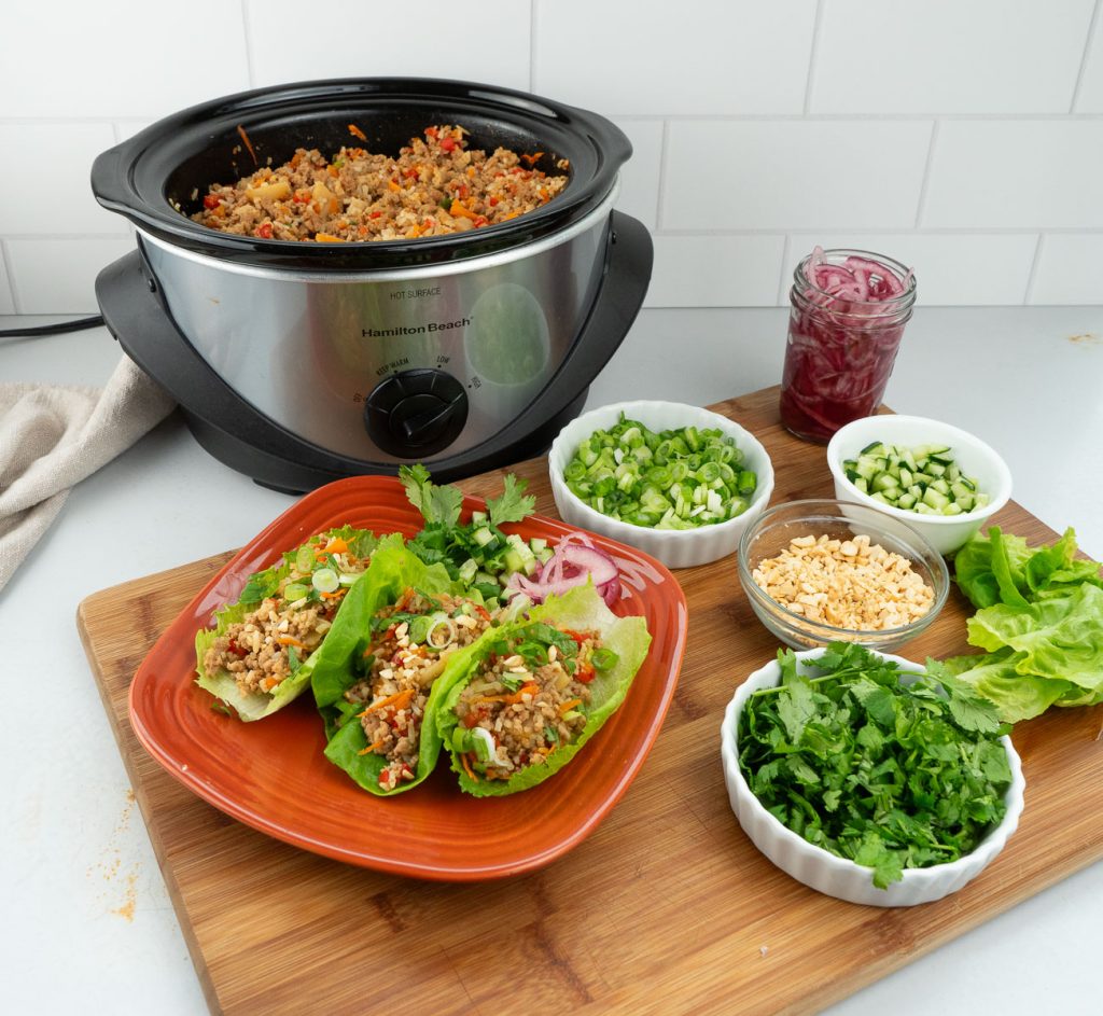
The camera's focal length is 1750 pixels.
will need to grip the white fluted ramekin located at (828, 863), how wide is it
Report lengths in inches.
5
Width across the red square plate located at (434, 807), please. Report lengths in inches.
9
How far should the jaws open to grab the white bowl of cilantro located at (870, 776), in inches?
4
I'd like to know the width of the slow cooker located at (370, 304). Report lengths in inches.
12
